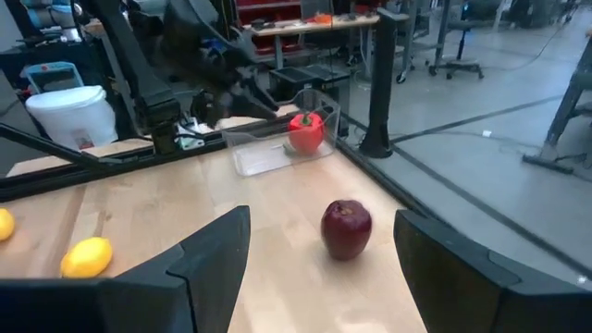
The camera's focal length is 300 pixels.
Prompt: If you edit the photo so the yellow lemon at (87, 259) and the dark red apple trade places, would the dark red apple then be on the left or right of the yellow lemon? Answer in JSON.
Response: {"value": "left"}

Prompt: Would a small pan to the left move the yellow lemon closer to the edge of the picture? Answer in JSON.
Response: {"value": "no"}

